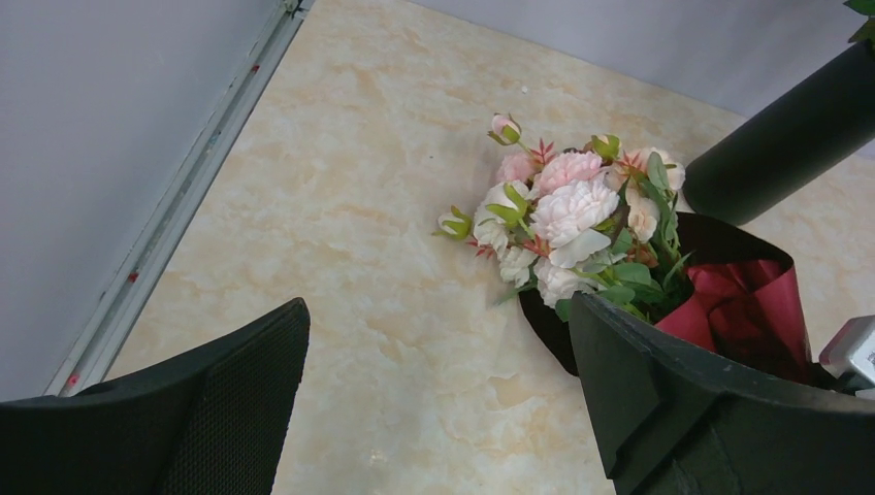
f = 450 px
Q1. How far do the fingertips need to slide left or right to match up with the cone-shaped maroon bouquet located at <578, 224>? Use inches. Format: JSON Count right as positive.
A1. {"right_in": 3.9}

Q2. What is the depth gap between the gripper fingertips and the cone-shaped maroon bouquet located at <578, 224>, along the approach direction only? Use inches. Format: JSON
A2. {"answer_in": 5.7}

